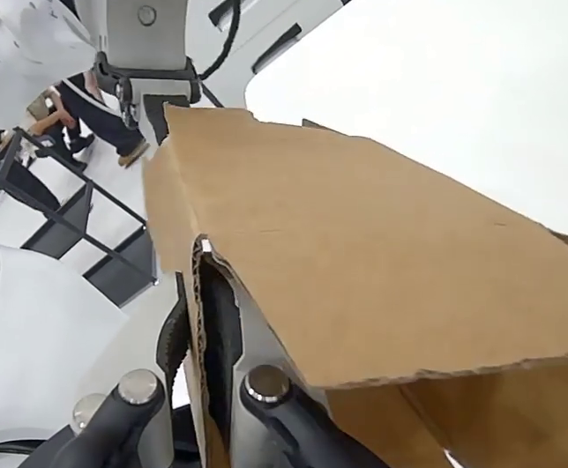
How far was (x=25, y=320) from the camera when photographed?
12.69 inches

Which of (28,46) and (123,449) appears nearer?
(123,449)

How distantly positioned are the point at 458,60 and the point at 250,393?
0.485 metres

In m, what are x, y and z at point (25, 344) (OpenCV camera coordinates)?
(-0.212, 0.089, 0.315)

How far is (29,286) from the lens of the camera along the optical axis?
1.124 ft

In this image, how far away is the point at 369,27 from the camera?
0.615 m

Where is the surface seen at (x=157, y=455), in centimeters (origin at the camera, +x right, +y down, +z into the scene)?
(-2.6, 4.6, 8.1)

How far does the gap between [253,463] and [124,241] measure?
219.4cm

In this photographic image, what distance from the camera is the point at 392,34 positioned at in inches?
22.61

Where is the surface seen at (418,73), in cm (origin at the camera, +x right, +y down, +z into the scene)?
(14.4, -17.4, 50.3)

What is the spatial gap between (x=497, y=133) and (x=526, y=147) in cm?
3.1

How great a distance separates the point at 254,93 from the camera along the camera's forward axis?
706 mm

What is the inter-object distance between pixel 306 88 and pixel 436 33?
177 millimetres

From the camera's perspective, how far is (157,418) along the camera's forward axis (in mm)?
78

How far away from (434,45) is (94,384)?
533mm

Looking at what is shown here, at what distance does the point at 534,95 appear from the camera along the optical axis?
395 mm

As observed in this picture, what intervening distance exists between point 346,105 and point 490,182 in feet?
0.754

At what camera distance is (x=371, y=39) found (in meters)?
0.596

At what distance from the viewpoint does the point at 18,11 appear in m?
0.313
